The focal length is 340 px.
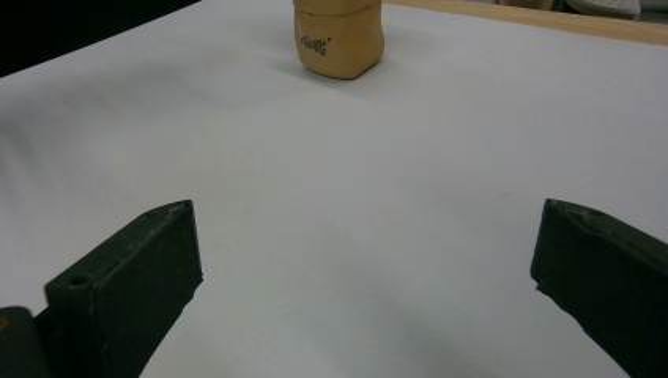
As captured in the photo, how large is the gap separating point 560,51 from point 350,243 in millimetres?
266

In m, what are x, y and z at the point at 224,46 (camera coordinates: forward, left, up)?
(0.423, 0.135, 0.177)

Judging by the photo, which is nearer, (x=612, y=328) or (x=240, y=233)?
(x=612, y=328)

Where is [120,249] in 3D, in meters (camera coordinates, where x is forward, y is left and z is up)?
(0.064, 0.040, -0.012)

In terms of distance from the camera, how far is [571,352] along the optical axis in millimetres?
135

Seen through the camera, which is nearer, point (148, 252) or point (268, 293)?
point (148, 252)

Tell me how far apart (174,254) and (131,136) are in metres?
0.28

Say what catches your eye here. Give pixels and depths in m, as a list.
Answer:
- cup [339,38]: 0.287 m

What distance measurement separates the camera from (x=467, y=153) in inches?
8.82

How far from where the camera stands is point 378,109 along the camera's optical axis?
276 mm

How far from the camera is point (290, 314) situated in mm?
164

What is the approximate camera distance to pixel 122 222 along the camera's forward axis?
0.23 m

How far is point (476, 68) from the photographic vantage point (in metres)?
0.30

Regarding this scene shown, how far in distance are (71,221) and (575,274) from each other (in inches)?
11.16

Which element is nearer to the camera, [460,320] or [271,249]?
[460,320]

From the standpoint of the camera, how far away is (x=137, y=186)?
0.25 meters

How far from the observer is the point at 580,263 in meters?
0.08
